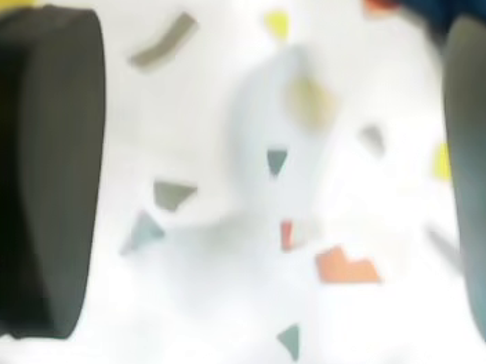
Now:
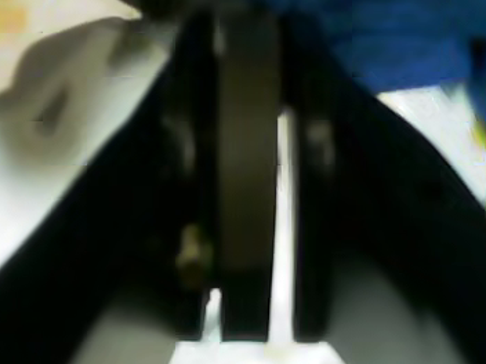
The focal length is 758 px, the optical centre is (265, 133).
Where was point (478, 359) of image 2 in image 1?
on the gripper
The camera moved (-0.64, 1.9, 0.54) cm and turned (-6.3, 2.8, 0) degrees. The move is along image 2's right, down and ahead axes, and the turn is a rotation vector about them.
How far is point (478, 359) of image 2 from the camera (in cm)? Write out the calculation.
Same point in image 1: it moves with the camera, so can't triangulate
Estimated depth ~ 6.1 cm
